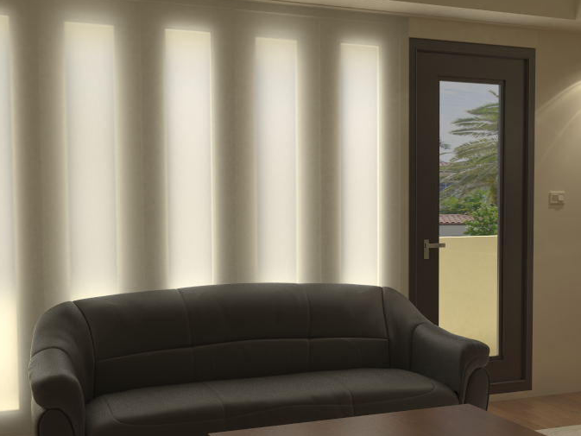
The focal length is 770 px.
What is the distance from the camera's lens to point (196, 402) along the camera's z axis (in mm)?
3535

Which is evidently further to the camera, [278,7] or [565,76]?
[565,76]

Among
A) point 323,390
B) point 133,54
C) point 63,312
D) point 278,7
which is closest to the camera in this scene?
point 323,390

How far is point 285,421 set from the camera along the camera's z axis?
3.60 m

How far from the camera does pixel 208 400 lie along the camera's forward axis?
357 cm

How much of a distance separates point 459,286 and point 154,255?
2.13 metres

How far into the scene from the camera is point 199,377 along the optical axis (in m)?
4.07

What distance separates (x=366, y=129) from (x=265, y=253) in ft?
3.39

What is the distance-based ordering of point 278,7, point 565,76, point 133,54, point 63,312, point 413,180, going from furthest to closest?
point 565,76, point 413,180, point 278,7, point 133,54, point 63,312

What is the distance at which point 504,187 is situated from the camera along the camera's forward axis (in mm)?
5329

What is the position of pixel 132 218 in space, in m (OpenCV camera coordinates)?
(-0.90, 0.01, 4.39)

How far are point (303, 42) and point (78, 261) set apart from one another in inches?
74.1

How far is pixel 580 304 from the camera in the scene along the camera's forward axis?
18.2 feet

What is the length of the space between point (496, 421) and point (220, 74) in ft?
8.45

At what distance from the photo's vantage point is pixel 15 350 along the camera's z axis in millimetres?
4177

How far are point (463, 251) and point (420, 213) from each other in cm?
44

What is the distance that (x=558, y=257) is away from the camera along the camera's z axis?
5470 millimetres

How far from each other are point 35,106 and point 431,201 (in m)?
2.54

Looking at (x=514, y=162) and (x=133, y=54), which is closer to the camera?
(x=133, y=54)

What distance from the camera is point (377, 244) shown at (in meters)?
4.94

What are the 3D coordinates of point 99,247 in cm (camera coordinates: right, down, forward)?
(-107, 17, 433)

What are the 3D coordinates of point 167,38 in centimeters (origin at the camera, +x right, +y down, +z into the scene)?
(-71, -103, 446)

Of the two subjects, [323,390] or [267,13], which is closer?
[323,390]
